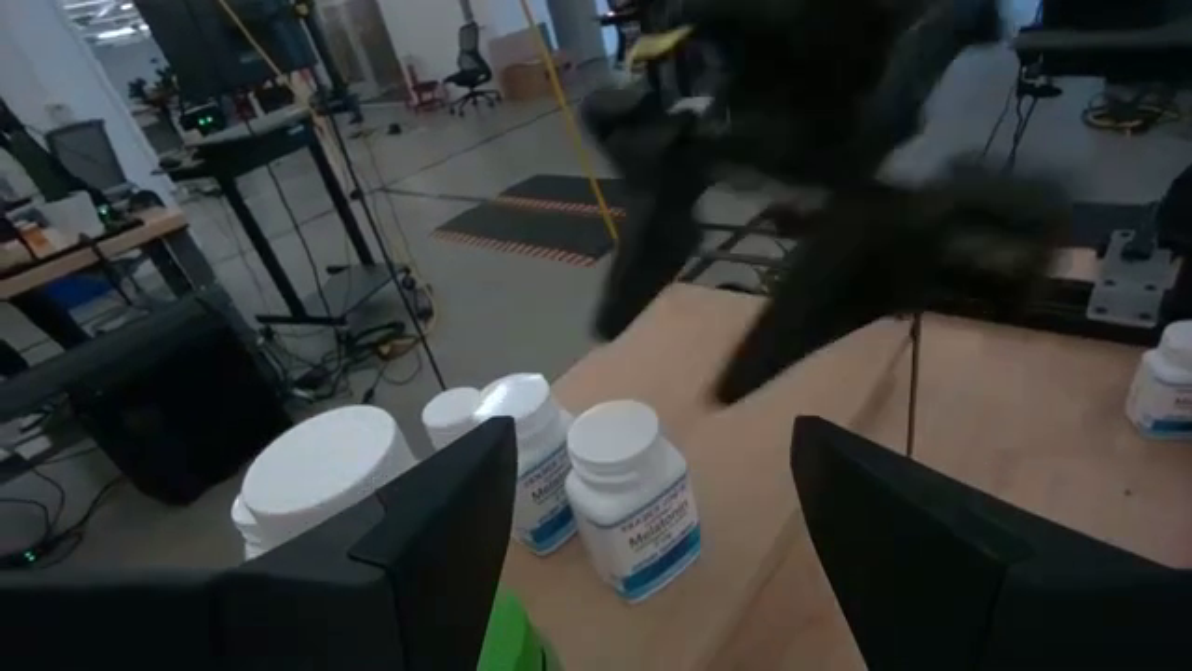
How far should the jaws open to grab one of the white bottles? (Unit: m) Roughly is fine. Around 0.05 m
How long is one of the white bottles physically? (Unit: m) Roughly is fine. Around 0.09 m
